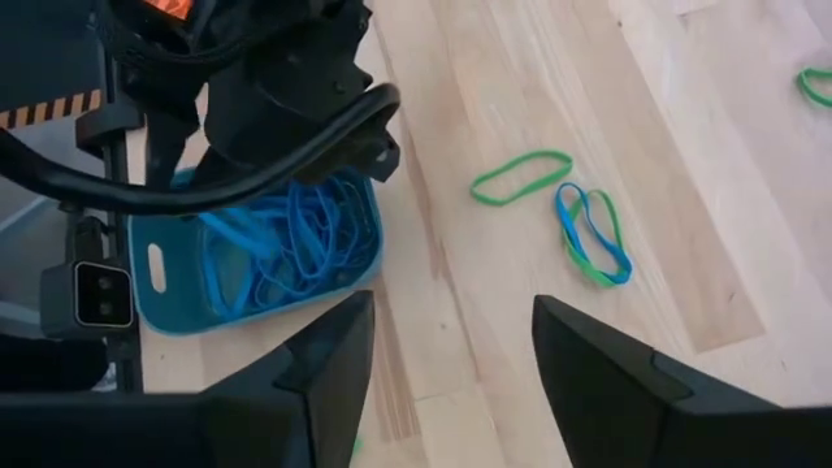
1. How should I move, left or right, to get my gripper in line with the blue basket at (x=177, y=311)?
left
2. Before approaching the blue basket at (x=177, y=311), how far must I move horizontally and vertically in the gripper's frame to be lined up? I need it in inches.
6.5 to the left, 3.3 down
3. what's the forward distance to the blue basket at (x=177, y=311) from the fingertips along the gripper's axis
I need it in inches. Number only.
5.5
